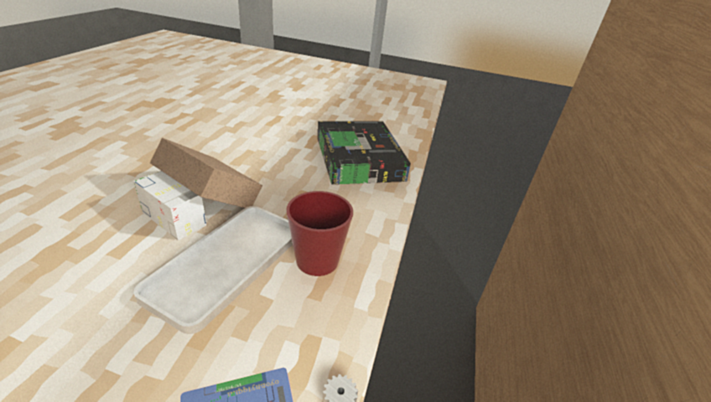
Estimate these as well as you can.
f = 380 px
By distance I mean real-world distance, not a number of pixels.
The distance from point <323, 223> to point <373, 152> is 19.8 centimetres.
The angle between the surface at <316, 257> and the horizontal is 82 deg.
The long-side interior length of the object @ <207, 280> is 17.2 centimetres.
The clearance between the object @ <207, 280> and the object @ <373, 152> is 11.8 centimetres.
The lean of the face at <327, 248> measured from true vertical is 8 deg.
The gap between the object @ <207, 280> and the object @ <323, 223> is 1.3 centimetres.
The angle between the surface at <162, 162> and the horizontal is 51 deg.
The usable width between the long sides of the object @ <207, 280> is 7.8 centimetres.
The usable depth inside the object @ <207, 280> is 0.8 centimetres.
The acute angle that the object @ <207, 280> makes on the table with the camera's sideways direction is 62 deg.
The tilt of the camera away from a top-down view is 55 deg.
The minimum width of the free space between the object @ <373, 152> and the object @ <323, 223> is 13.3 centimetres.
